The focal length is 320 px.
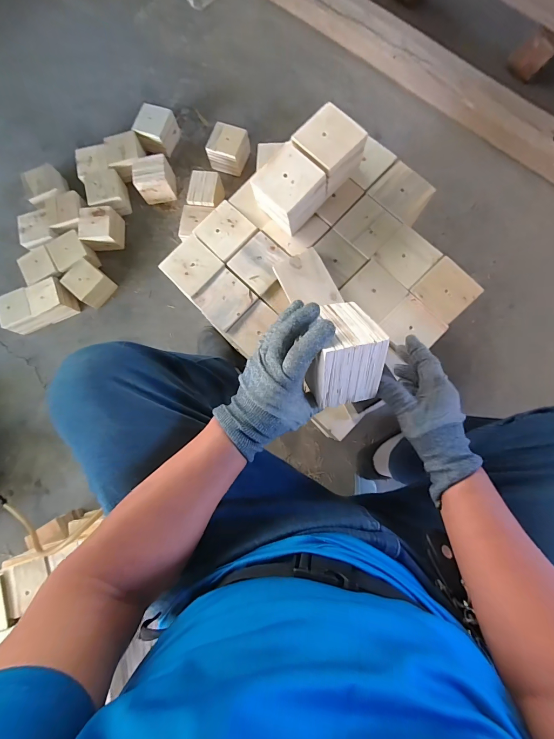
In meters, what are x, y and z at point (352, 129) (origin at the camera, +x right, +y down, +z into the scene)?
(0.124, -0.392, 0.523)

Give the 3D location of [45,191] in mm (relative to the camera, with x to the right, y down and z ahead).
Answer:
(-694, -534, 960)

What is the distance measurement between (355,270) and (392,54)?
2.605 ft

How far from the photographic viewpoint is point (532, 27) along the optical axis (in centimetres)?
81.3

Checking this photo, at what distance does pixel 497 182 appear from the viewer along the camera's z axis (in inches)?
34.77

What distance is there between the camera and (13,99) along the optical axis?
3.505 feet

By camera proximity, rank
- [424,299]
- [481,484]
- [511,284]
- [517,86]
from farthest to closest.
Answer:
[517,86] → [511,284] → [424,299] → [481,484]

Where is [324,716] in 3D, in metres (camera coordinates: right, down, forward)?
(0.027, 0.197, 0.182)

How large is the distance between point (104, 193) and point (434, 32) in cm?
112.1

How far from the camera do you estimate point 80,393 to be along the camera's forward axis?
0.363 meters

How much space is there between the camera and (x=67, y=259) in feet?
2.894

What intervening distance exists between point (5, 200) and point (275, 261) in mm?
1039

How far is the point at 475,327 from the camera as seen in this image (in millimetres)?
846

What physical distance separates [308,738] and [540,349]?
93.5 centimetres

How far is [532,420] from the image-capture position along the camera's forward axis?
1.523ft

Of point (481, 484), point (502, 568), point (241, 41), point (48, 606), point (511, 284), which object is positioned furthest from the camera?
point (241, 41)

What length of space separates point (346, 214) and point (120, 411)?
507 millimetres

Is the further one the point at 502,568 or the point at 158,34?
the point at 158,34

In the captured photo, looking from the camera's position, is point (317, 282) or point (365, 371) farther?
point (317, 282)

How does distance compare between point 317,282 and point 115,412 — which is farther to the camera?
point 317,282

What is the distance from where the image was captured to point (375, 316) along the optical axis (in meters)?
0.556

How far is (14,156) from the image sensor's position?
1.053m

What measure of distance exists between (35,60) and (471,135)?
145.3cm
